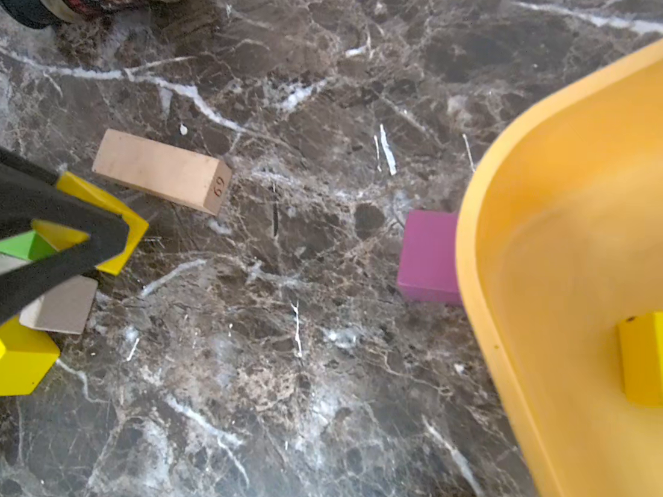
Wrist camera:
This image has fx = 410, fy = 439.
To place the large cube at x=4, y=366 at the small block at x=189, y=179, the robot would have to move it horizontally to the right in the image.
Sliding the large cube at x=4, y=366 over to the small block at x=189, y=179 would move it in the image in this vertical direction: up.
